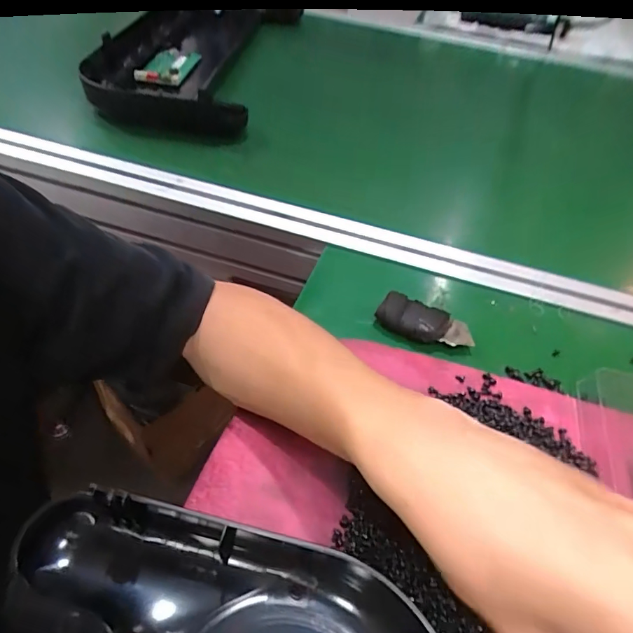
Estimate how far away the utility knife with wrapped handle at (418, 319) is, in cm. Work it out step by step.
Edge pixels: (378, 305), (475, 344)
Real span ≈ 7.9 cm
Apparent span = sqrt((475 - 378)^2 + (344 - 305)^2) = 105 px
Focal length ≈ 460 px
Depth = focal length * real span / apparent span = 460 * 7.9 / 105 = 34.6 cm
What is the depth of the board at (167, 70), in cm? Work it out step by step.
Edge pixels: (134, 79), (201, 55)
Real span ≈ 10.4 cm
Apparent span = sqrt((201 - 134)^2 + (79 - 55)^2) = 71 px
Depth = focal length * real span / apparent span = 460 * 10.4 / 71 = 67.4 cm
